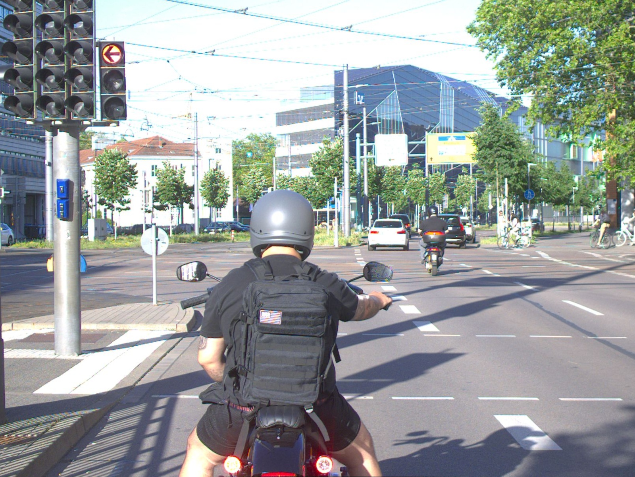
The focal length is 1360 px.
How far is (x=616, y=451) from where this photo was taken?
9029mm

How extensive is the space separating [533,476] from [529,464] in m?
0.42

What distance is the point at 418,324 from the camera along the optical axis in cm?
1878

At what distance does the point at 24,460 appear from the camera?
7930mm

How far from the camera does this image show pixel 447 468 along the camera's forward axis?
8.32 metres

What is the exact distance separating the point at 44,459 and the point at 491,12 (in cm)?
5912

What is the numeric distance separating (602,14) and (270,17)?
1449 inches

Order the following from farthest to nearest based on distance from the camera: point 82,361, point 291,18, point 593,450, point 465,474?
point 291,18 > point 82,361 > point 593,450 > point 465,474

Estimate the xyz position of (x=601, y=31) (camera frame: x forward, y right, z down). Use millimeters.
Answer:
(61445, 12867, -9296)

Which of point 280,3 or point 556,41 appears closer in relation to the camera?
point 280,3

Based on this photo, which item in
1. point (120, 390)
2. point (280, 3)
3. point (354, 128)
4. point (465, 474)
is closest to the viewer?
point (465, 474)

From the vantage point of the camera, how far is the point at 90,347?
46.3ft

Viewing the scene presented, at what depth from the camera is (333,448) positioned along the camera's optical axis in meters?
5.33

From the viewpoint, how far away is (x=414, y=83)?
43353mm

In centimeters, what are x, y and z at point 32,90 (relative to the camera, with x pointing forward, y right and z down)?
(1368, -286, -148)

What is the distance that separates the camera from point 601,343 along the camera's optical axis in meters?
16.5

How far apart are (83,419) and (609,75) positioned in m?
58.2

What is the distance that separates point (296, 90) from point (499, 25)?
2526 centimetres

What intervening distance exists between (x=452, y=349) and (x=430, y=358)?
1.00m

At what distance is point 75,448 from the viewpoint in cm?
859

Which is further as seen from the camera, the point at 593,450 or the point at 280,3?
the point at 280,3

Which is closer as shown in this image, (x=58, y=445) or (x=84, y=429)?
(x=58, y=445)

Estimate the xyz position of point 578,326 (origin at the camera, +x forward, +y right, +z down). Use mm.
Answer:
(18853, 3621, 1204)
